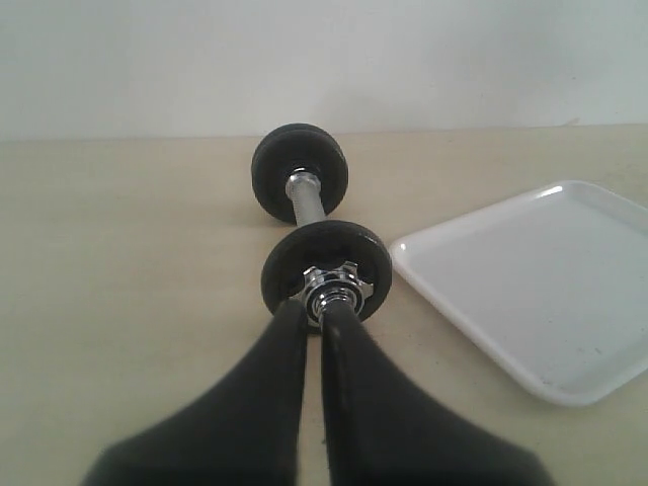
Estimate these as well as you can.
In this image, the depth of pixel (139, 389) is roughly 33.2 cm.
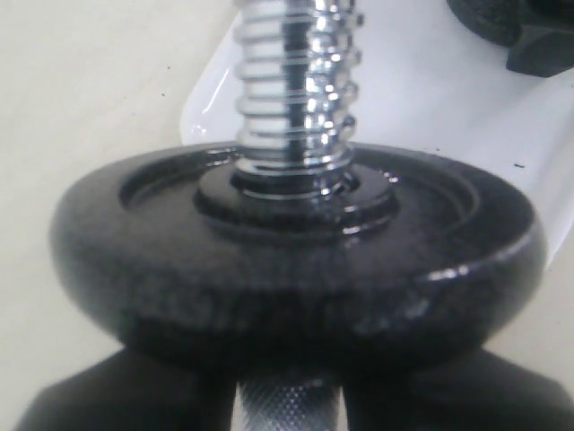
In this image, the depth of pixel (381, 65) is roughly 25.4 cm.
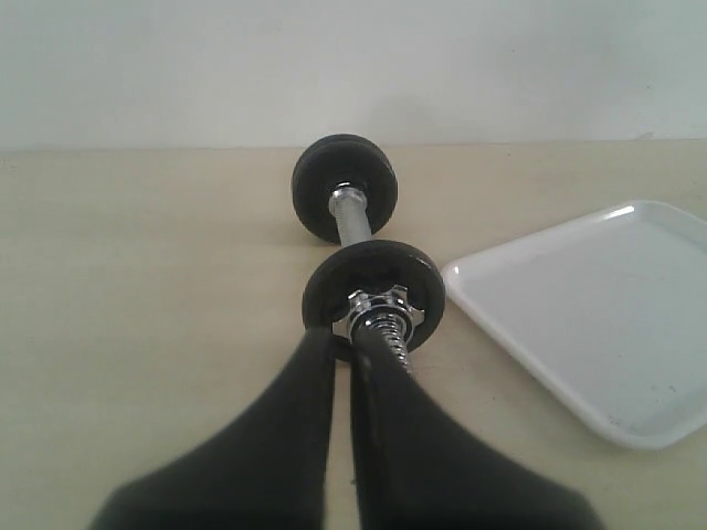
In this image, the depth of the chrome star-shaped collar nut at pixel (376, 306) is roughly 32.7 cm.
